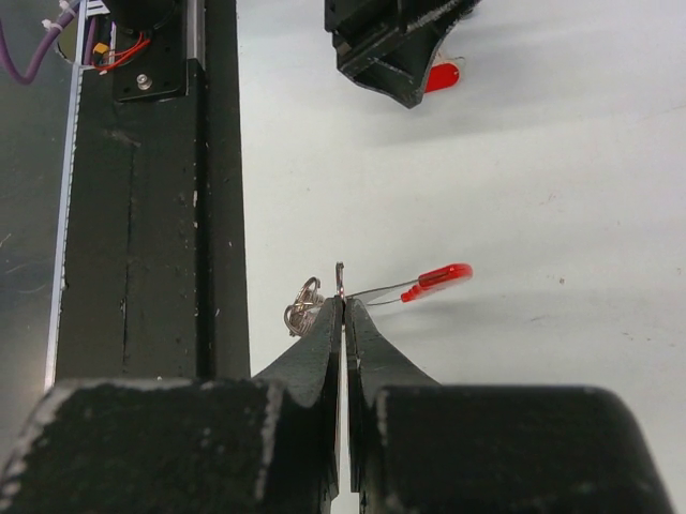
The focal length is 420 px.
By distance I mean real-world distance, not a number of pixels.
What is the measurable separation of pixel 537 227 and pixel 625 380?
0.128 metres

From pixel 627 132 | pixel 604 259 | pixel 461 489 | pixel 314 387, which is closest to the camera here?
pixel 461 489

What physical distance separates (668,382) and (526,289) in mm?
114

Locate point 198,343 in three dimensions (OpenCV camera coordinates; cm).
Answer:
(-12.0, 6.7, 33.6)

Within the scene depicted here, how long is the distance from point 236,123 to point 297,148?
6.9 centimetres

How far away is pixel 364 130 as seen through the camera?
0.373 metres

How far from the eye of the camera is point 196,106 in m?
0.394

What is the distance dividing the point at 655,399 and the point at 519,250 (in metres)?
0.140

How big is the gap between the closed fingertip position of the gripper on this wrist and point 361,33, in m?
0.193

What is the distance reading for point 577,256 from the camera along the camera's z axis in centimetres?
32.5

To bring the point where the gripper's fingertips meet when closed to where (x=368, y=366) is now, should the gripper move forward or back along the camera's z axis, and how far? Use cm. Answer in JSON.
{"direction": "back", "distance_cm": 6.3}

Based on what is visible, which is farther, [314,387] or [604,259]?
[604,259]

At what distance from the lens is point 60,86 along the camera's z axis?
419 mm

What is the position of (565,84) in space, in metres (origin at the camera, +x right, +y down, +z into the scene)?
(0.192, -0.155, 0.367)

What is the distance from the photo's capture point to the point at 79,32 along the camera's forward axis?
43.8 centimetres

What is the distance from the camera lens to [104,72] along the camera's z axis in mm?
412

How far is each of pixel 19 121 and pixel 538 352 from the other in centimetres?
52.1

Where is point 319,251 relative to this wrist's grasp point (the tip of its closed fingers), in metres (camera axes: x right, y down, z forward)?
(-0.022, -0.024, 0.197)

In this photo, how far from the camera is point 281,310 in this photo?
33.7 cm

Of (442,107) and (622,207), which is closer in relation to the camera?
(622,207)

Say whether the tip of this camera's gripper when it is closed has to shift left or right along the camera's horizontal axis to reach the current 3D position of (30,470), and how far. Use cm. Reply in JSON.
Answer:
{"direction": "left", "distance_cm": 2.2}

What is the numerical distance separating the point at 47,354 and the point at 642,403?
461mm

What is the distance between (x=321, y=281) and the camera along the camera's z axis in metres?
0.340

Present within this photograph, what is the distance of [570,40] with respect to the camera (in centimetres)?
37.8

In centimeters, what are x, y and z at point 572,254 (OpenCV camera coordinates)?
(17.6, -0.4, 32.6)

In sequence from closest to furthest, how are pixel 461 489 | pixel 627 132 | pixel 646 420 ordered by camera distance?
pixel 461 489
pixel 646 420
pixel 627 132

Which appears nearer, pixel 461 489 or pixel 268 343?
pixel 461 489
